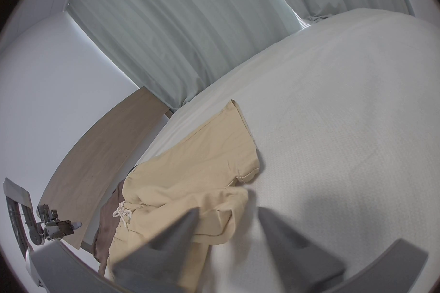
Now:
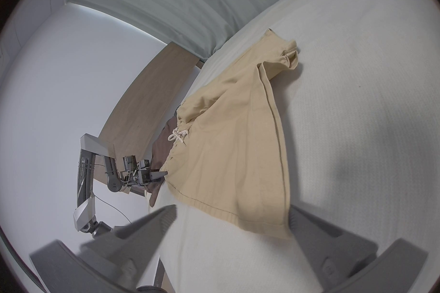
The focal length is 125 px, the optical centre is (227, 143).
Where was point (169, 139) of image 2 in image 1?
[114, 215]
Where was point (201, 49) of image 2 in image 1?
[171, 99]
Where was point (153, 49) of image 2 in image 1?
[125, 91]
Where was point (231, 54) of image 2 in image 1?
[193, 117]
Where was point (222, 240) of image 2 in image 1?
out of view
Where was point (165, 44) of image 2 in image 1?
[138, 87]
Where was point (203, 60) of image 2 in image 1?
[172, 111]
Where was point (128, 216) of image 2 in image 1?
out of view
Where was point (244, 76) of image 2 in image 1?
[179, 198]
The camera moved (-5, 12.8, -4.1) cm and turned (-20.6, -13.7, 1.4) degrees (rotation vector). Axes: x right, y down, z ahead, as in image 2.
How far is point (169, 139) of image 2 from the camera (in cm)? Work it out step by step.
Same point in image 1: (114, 215)
Lens distortion: too large to triangulate
Depth ≈ 45.5 cm
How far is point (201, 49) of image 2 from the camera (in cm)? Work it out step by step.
Same point in image 1: (171, 99)
Lens distortion: too large to triangulate
Depth ≈ 114.4 cm
